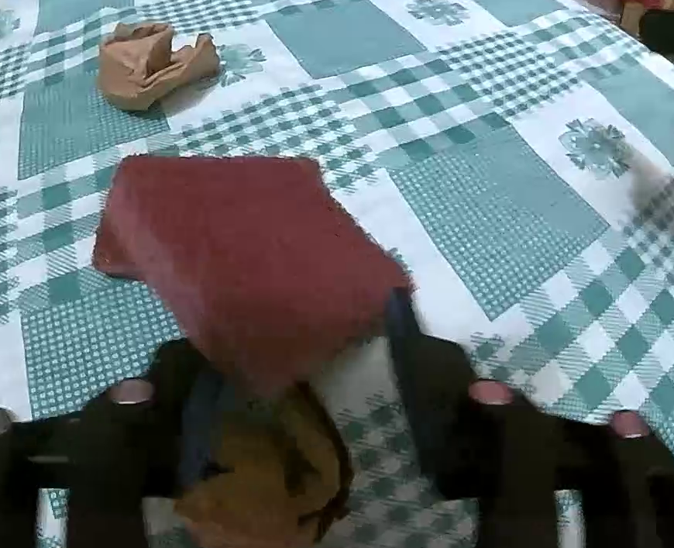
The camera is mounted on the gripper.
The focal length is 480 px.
Prompt: I'd like the distance from the camera to point x=385, y=427.
A) 24.9cm
B) 14.3cm
C) 43.5cm
D) 75.9cm
Response: B

Prompt: what's the real distance point x=385, y=427 to point x=383, y=189
A) 9.7cm
B) 29.0cm
C) 5.6cm
D) 16.8cm
Response: A

Prompt: Which is nearest the camera out of point x=462, y=26 and point x=440, y=389?
A) point x=440, y=389
B) point x=462, y=26
Response: A

